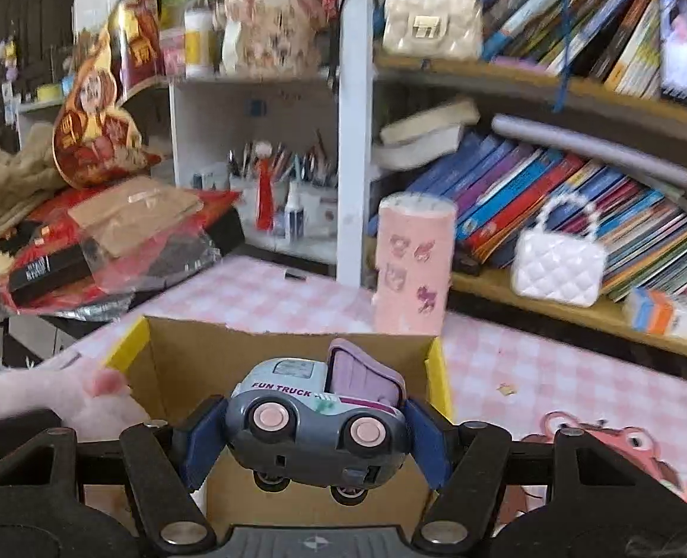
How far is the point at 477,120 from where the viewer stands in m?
0.56

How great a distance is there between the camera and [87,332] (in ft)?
1.73

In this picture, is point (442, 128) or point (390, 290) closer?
point (390, 290)

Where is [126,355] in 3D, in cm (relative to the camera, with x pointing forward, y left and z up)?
(30.1, 16.3, -5.7)

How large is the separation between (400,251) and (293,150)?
0.55 meters

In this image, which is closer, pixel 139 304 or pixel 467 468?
pixel 467 468

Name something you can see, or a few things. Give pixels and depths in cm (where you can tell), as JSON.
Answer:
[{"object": "pink-and-white checked cloth", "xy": [536, 375], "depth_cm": 47.0}, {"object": "small crumb-like scrap", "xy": [507, 389], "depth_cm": 44.6}, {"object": "toy truck", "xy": [314, 421], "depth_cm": 11.4}, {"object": "upright pink cylinder", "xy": [412, 267], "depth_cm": 47.7}, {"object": "open cardboard box", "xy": [270, 355]}]

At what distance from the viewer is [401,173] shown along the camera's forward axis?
0.65 m

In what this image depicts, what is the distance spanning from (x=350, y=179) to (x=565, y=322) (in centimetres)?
35.6

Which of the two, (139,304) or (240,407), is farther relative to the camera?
(139,304)

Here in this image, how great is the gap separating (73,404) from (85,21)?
1524mm

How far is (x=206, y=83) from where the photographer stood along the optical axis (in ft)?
2.68

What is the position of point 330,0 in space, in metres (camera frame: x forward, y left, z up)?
(0.579, 0.013, 0.426)

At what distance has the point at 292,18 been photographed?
1.818 feet

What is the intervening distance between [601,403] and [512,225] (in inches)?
10.65

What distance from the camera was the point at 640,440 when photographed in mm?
365

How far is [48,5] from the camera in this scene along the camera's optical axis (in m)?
1.16

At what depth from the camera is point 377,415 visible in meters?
0.12
